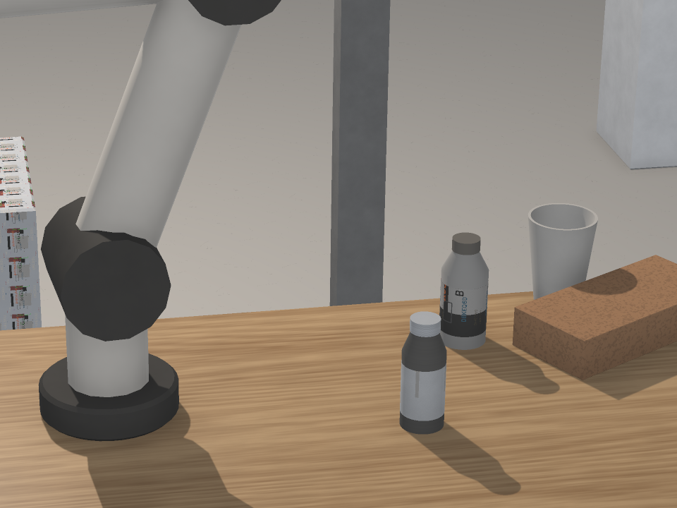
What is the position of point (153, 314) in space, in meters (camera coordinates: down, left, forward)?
(0.058, 0.177, 1.913)

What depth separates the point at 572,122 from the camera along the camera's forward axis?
16.521 ft

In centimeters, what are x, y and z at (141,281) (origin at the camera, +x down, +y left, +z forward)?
(2.6, 18.6, 189.5)

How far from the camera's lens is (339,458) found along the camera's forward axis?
6.300 feet

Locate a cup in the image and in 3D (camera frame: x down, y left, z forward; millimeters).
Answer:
(560, 245), at (-9, -242, 2190)

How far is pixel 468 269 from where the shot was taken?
2.104 meters

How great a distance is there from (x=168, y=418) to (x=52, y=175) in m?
2.754

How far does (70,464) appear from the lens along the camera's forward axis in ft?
6.244

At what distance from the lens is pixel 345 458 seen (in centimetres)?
192.2

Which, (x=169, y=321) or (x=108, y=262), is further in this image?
(x=169, y=321)

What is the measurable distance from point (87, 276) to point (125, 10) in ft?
13.276

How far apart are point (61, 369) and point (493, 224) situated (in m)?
2.509

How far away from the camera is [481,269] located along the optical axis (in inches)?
83.06

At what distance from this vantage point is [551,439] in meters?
1.962

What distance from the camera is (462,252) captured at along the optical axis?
210.2 cm

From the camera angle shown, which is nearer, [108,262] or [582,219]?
[108,262]

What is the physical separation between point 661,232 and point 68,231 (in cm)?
267.0

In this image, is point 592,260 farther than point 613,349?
Yes
